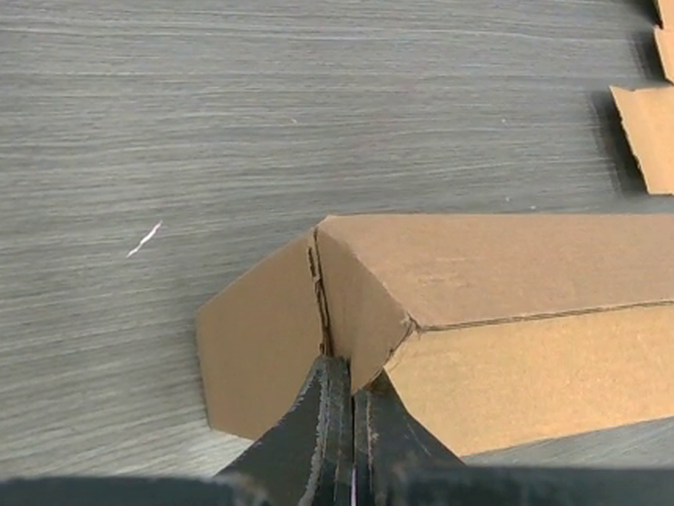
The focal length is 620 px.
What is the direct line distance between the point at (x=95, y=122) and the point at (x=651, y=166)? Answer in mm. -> Best guess: 381mm.
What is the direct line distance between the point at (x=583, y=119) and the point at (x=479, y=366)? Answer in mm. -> Best guess: 360mm.
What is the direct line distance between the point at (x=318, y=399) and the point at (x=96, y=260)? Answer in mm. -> Best guess: 229mm.
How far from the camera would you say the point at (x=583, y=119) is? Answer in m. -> The point at (x=583, y=119) sits about 0.463m away.
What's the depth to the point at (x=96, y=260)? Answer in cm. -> It's roughly 31.1cm from the lens.
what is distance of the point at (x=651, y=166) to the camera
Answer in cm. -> I'd estimate 45.7cm.
